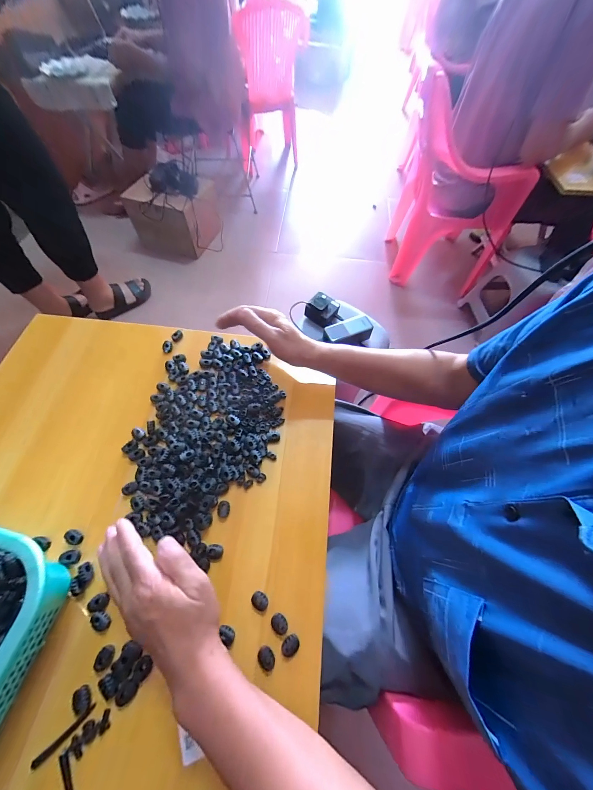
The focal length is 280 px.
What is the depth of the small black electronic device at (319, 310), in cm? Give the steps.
Edges: (305, 303), (336, 321)
Actual size ≈ 10.1 cm
Size in pixels = √((336 − 305)² + (321 − 303)²) = 36 px
Distance = focal length × actual size ÷ size in pixels = 280 × 10.1 ÷ 36 = 78.6 cm
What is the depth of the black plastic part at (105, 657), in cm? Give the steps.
Edges: (111, 645), (97, 672)
Actual size ≈ 3.6 cm
Size in pixels = √((111 − 97)² + (672 − 645)²) = 30 px
Distance = focal length × actual size ÷ size in pixels = 280 × 3.6 ÷ 30 = 33.6 cm
